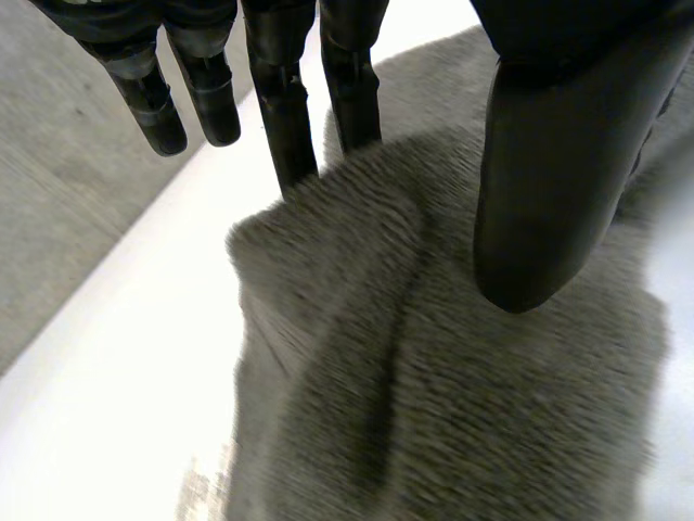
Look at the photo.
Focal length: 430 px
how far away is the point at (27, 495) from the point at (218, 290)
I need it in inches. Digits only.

8.8

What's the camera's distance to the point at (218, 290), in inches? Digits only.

14.7

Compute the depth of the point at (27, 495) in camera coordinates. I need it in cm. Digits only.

34.5

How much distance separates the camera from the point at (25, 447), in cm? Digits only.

39.3

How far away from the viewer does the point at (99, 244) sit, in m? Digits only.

0.613

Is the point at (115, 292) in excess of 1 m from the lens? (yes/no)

no

